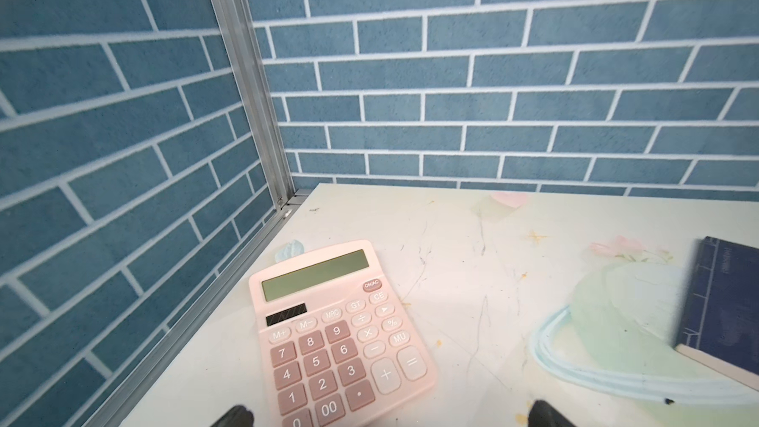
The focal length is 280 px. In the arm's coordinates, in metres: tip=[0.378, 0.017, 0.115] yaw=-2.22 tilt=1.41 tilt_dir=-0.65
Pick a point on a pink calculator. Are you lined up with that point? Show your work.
Pink calculator: pixel (339, 347)
Going straight down, the gripper lands: below the picture
Gap right in the picture: about -0.040 m
Gap up in the picture: about 0.080 m
Picture right, in the arm's axes = (cos(yaw), sin(yaw)) = (cos(-2.22), sin(-2.22)) = (-0.605, -0.797)
Picture up, in the arm's axes = (-sin(yaw), cos(yaw)) = (0.797, -0.605)
Move = gap right * picture right + gap up * picture up = -0.040 * (-0.605, -0.797) + 0.080 * (0.797, -0.605) = (0.088, -0.017) m
New position = tip + move = (0.378, 0.017) + (0.088, -0.017) = (0.466, 0.000) m
Length of the move = sqrt(0.088^2 + (-0.017)^2) = 0.090 m
Lined up (within 0.02 m)? 0.090 >= 0.02, so no
